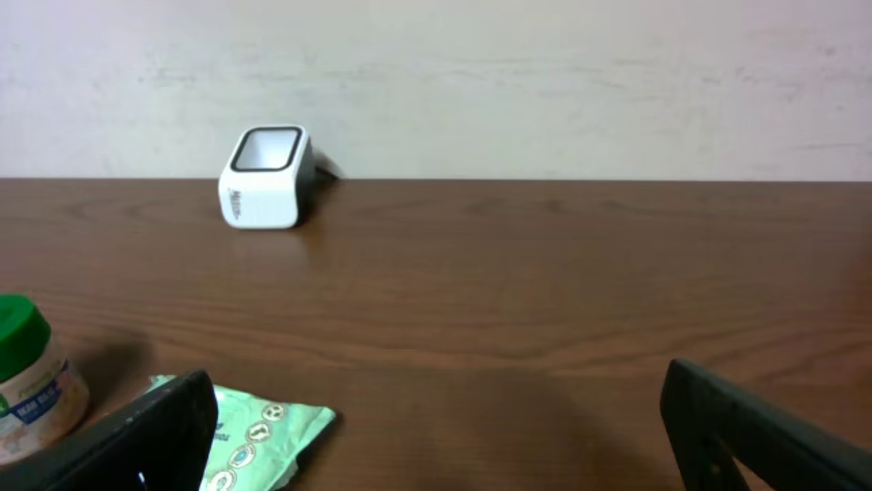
sideways move needed to align with the green cap? I need it in inches. Roughly is fine.
9 inches left

Is the target, the teal packet, left or right of where the fingers are?
left

Along the line the hand is pointing, how far ahead of the fingertips does the green cap lie? I need it in inches. Roughly is fine.
5 inches

Find how much the teal packet is above or below the end effector axis, per the wrist camera. I need it in inches. Roughly is fine.
5 inches down

How much does the wrist need to advance for the fingertips to be even with the teal packet? I need it in inches. Roughly is fine.
4 inches

